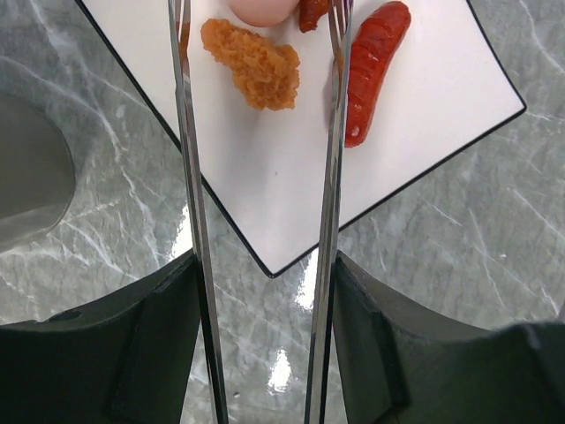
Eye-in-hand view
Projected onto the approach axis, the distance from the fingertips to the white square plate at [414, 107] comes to 13 centimetres.
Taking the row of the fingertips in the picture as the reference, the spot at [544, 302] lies below it.
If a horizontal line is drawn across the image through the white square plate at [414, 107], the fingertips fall below it.
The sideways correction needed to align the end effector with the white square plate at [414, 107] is 10 centimetres right.
